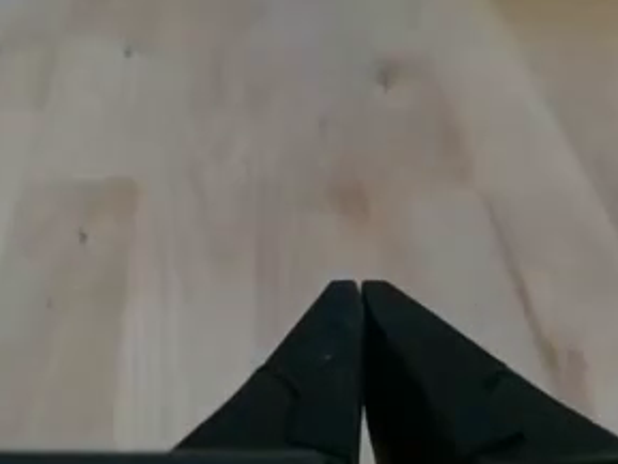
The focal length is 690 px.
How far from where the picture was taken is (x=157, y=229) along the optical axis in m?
0.267

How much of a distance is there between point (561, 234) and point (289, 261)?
0.106 metres

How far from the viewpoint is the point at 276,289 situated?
0.821 feet

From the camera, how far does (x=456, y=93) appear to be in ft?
1.075

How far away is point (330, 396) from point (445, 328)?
2.4cm

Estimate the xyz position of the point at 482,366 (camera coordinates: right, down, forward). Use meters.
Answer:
(0.019, 0.014, 0.076)

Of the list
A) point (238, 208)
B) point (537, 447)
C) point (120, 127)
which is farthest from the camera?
point (120, 127)

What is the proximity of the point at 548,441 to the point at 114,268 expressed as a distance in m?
0.213

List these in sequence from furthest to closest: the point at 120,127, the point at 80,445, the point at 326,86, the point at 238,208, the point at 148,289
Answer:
the point at 326,86 → the point at 120,127 → the point at 238,208 → the point at 148,289 → the point at 80,445

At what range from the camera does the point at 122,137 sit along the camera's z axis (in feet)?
0.984

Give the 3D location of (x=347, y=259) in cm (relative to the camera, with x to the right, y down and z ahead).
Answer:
(1.4, 1.0, 26.0)

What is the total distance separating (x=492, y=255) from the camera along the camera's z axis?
263 millimetres

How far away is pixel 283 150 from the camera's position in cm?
29.7

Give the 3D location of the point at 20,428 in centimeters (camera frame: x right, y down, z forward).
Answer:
(-8.8, 6.0, 21.3)

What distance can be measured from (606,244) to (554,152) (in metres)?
0.052

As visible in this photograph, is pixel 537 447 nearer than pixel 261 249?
Yes

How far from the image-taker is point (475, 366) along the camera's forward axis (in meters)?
0.076

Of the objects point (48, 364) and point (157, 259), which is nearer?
point (48, 364)

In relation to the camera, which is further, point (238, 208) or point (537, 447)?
point (238, 208)

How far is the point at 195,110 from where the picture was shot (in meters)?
0.315

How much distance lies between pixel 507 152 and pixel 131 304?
0.169m

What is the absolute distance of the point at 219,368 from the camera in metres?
0.229

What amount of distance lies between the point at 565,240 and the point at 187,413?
0.154 meters
